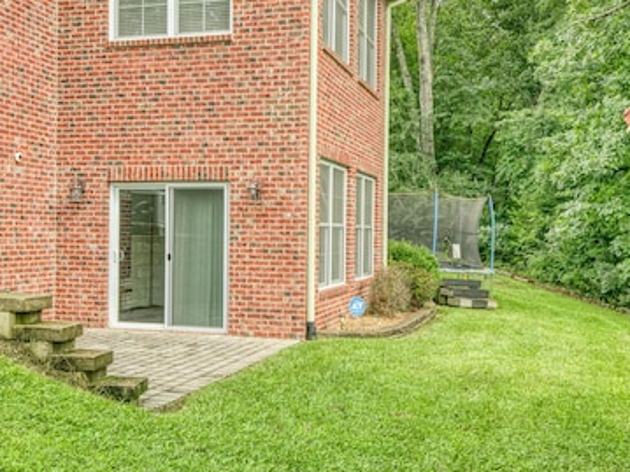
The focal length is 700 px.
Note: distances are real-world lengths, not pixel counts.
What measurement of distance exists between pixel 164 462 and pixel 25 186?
5.59 m

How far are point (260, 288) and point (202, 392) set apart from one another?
2942 millimetres

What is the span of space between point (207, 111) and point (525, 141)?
14731mm

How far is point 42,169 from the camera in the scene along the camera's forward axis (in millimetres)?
8904

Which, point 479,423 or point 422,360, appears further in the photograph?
point 422,360

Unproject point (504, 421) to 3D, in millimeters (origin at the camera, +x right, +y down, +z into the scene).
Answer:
(1407, 1379, 5217)

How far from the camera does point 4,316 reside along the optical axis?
5.59 metres

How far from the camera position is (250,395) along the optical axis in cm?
559

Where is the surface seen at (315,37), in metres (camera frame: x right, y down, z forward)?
(0.00, -2.37, 8.36)

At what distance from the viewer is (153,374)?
6.35 meters

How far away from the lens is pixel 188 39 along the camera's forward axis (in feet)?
28.4

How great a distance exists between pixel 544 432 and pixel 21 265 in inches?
250

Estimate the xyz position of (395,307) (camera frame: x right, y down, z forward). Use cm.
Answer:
(126, 112, 1092)

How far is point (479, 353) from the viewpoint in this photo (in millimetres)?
7894

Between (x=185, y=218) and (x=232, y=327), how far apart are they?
1.49 meters

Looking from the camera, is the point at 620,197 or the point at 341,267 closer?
the point at 341,267

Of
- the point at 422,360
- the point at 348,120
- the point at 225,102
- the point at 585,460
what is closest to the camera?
the point at 585,460

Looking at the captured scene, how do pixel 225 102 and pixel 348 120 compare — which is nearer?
pixel 225 102

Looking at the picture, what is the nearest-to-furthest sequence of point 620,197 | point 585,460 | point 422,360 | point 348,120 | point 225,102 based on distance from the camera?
point 585,460
point 422,360
point 225,102
point 348,120
point 620,197

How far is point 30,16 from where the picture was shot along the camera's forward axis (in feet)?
28.3

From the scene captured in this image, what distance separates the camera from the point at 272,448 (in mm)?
4392

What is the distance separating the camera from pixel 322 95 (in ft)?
29.1

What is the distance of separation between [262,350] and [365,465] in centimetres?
367
